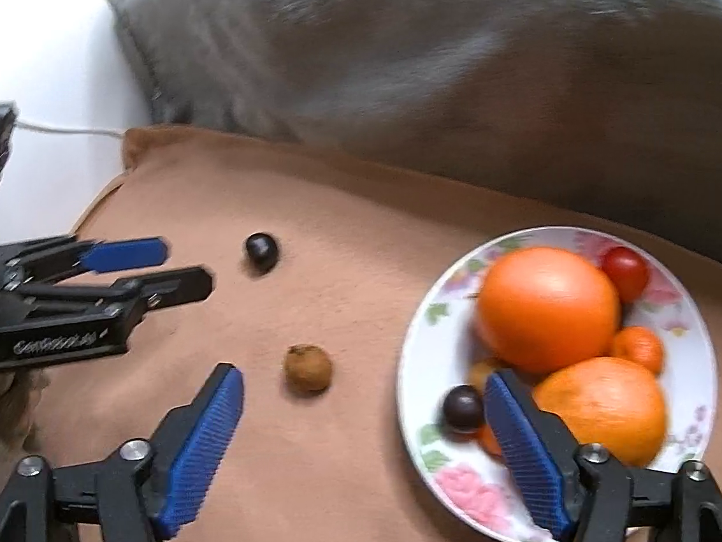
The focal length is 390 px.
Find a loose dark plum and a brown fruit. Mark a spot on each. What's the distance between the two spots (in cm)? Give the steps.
Loose dark plum: pixel (260, 251), depth ≈ 27.9 cm
Brown fruit: pixel (307, 369), depth ≈ 21.8 cm
Difference in the image plane ≈ 8.2 cm
Depth difference = 27.9 − 21.8 = 6.1 cm
Total distance = √(difference in the image plane² + depth difference²) = √(8.2² + 6.1²) = 10.2 cm
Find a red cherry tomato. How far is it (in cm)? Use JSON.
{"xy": [626, 266], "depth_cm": 17.7}
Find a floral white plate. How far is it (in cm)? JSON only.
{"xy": [485, 498], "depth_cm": 15.8}
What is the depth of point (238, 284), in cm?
29.0
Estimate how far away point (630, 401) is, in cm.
12.1
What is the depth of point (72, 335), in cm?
11.9
